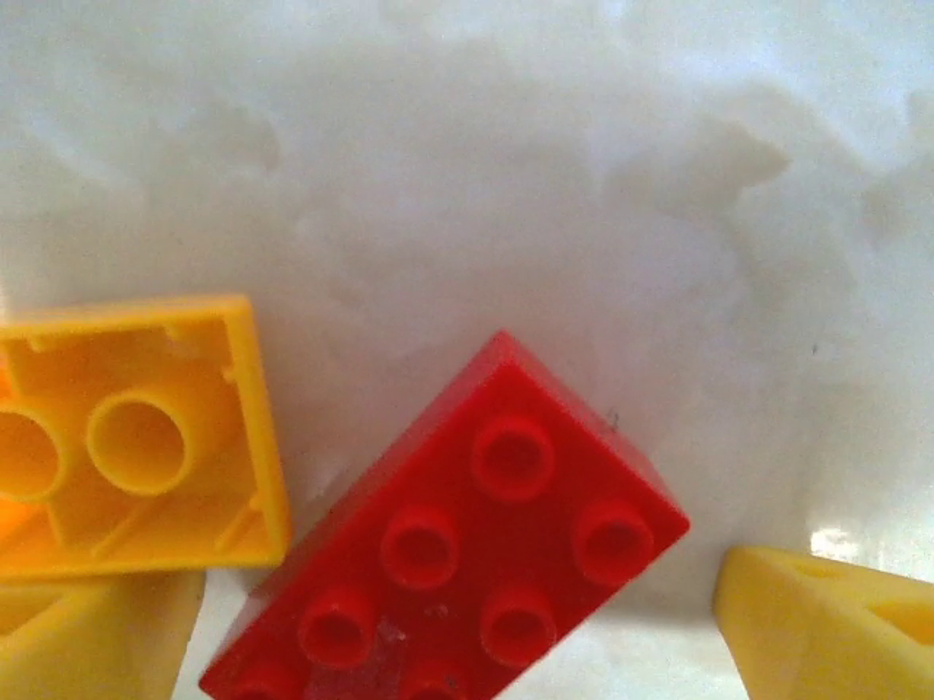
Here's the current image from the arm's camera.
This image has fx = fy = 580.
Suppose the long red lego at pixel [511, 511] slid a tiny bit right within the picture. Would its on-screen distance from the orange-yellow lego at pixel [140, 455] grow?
yes

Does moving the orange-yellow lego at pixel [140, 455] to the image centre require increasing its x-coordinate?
yes

